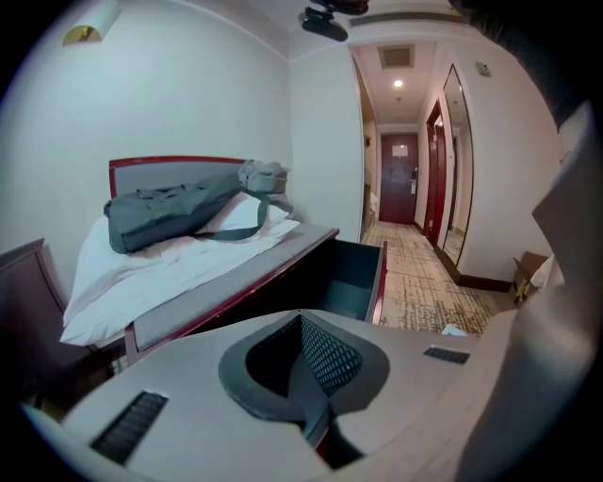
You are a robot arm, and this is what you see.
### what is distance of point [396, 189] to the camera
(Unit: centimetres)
266 centimetres

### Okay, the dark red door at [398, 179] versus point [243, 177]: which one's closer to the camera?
point [243, 177]

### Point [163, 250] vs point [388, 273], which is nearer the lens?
point [163, 250]

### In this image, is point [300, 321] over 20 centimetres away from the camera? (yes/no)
no

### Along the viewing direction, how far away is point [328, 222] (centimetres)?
131 centimetres

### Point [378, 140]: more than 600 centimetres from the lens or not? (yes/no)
no

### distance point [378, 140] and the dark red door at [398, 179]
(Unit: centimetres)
96 centimetres

